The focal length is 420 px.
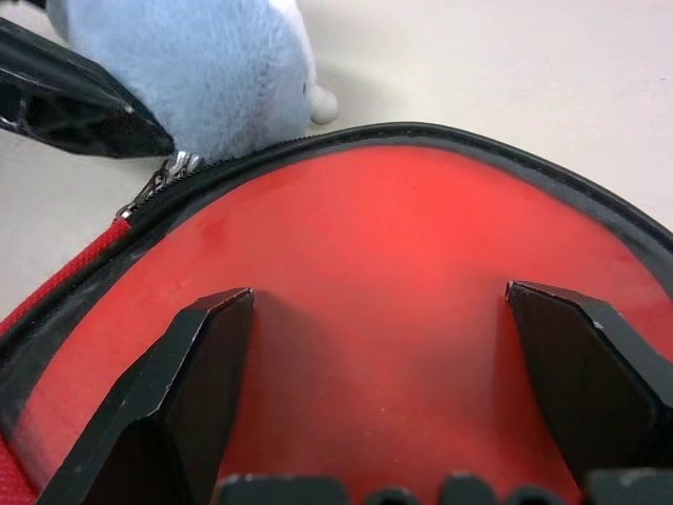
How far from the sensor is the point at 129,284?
0.107 metres

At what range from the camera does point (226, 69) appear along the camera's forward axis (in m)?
0.109

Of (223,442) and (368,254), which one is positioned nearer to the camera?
(223,442)

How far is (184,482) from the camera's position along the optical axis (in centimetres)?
6.4

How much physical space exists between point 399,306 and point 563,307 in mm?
37

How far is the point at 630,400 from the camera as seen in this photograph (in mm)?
62

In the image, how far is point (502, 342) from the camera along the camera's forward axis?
0.098 m

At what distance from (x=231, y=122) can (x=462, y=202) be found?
7.1 centimetres

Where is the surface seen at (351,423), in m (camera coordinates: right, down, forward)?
(0.005, 0.038, 0.091)

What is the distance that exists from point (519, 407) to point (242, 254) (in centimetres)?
7.6

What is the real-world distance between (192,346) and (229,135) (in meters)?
0.076

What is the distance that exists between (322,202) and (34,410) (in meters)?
0.084

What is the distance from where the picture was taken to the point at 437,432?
8.9 cm

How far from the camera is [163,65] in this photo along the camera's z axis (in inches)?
4.22

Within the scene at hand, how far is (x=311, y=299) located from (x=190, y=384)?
44mm

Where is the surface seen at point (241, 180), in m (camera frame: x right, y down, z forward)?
(-0.027, -0.022, 0.127)

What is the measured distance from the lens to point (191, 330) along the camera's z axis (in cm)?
7.2

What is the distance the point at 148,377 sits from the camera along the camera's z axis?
0.063 meters

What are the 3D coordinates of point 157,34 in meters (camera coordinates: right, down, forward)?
(-0.044, -0.055, 0.103)
